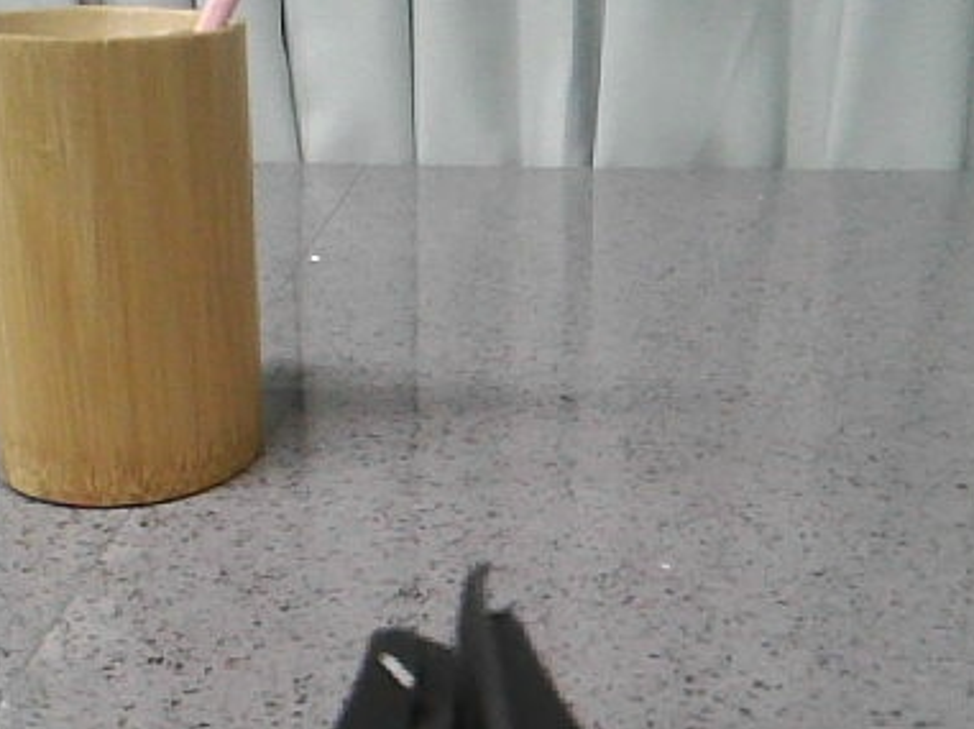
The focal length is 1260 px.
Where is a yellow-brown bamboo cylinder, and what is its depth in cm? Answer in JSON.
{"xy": [95, 116], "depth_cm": 31.8}
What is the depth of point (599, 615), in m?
0.305
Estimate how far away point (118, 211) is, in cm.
32.7
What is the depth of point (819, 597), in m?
0.312
